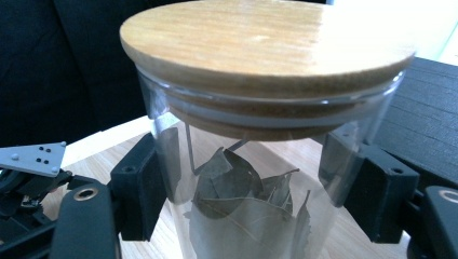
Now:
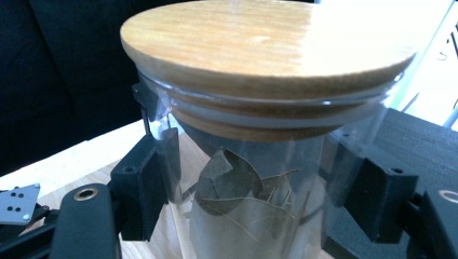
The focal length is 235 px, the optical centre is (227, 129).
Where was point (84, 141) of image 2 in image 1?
[99, 132]
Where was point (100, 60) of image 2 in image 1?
[116, 50]
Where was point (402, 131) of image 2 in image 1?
[455, 76]
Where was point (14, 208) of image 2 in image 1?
[43, 161]
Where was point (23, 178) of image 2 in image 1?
hidden
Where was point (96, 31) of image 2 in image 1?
[112, 21]
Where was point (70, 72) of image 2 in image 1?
[87, 61]
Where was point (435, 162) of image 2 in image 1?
out of view
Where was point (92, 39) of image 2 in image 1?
[108, 28]
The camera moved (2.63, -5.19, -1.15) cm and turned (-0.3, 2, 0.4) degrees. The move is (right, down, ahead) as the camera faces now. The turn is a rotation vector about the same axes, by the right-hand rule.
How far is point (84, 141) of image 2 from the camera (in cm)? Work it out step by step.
In image 1: (99, 132)
Lens distortion: small
Corrected for the turn = (99, 132) rotated by (0.3, -2, -0.4) degrees = (88, 132)
Parallax in y = 132 - 141 = -9 px, too small to triangulate
Estimated depth: about 121.0 cm
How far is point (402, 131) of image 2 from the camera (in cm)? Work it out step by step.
In image 1: (455, 76)
Lens distortion: small
Corrected for the turn = (455, 76) rotated by (0.3, -2, -0.4) degrees = (439, 75)
Parallax in y = 75 - 131 = -56 px
Pixels from centre = 75 - 129 = -54 px
Depth = (focal length * move down - pixels from centre * move ahead) / parallax = (235 * (-5.19) - (-54) * (-1.15)) / (-56) = (-1219.65 - 62.1) / (-56) = -1281.75 / (-56) = 22.9 cm
